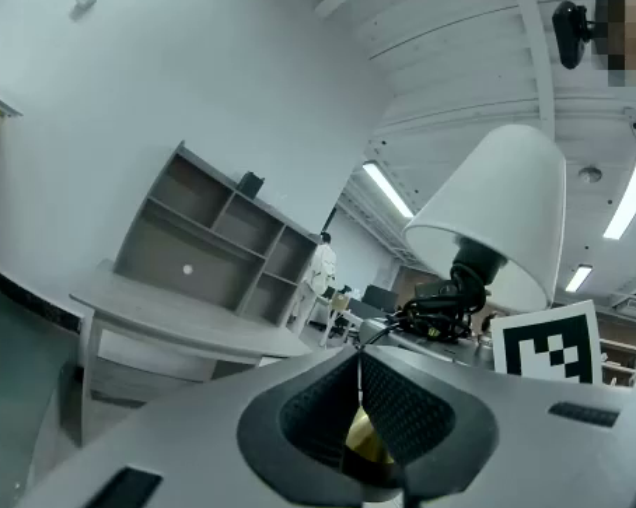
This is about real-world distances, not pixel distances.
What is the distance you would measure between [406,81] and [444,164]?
1.12 metres

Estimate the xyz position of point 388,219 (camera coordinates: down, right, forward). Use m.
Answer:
(-0.755, 1.495, 4.290)

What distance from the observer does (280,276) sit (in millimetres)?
1299

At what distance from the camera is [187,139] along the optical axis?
2.842 ft

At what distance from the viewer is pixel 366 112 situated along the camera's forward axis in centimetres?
145.3

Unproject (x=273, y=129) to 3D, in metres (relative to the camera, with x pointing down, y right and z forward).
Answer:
(-0.692, -0.267, 1.093)

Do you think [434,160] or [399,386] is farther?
[434,160]

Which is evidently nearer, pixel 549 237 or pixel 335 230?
pixel 549 237

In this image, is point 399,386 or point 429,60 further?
point 429,60

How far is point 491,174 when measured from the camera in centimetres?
13.2

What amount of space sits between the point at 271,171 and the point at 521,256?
1.21 m

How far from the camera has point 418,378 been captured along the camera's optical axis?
0.224 ft

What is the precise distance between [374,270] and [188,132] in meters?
5.00

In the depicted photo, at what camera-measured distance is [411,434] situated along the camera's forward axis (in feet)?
0.21

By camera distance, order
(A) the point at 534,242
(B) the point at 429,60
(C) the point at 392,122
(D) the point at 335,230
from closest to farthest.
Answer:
(A) the point at 534,242 < (B) the point at 429,60 < (C) the point at 392,122 < (D) the point at 335,230

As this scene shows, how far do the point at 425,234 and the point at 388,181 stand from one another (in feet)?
7.92

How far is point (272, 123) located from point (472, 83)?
1578mm

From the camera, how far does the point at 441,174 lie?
7.552 ft

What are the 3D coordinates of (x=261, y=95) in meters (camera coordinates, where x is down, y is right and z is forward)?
(-0.855, -0.342, 1.002)

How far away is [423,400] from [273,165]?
125.0 cm

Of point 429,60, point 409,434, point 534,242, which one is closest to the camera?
point 409,434

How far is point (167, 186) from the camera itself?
856mm

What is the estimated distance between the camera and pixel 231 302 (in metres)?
1.15
